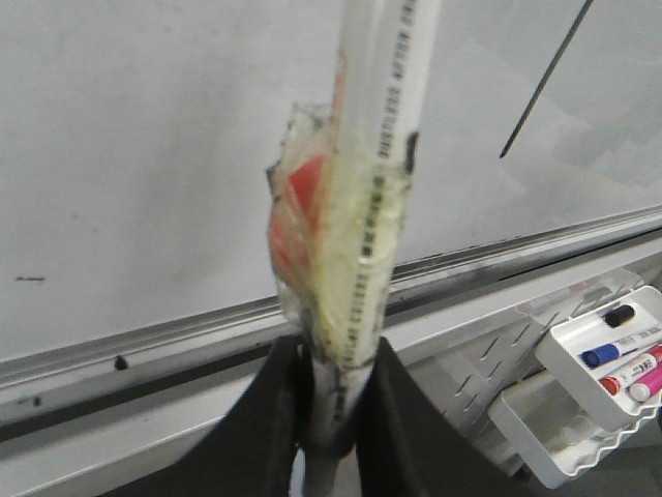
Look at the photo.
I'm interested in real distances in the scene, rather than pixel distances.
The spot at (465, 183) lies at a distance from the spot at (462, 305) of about 111 millimetres.
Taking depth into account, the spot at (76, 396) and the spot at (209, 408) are 60 millimetres apart.
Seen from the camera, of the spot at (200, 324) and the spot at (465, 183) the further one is the spot at (465, 183).
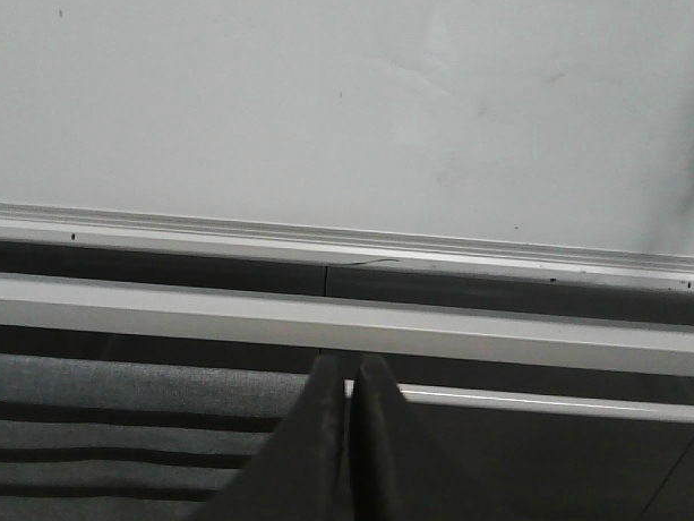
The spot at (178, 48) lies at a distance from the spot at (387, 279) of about 137 millimetres.
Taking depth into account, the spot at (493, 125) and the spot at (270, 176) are 94 millimetres apart.
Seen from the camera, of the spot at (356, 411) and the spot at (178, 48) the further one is the spot at (178, 48).
